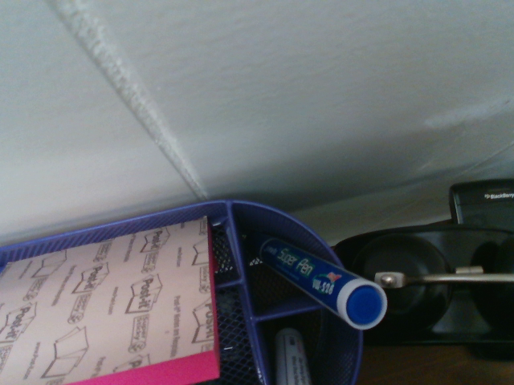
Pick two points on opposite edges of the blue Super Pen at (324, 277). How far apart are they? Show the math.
Physical span ≈ 1.8 cm
Endpoints: (311, 297), (334, 264)
Span in the image = √((334 − 311)² + (297 − 264)²) = 40 px
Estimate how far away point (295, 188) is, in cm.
26.0
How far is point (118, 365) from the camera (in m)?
0.163
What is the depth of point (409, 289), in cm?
20.8
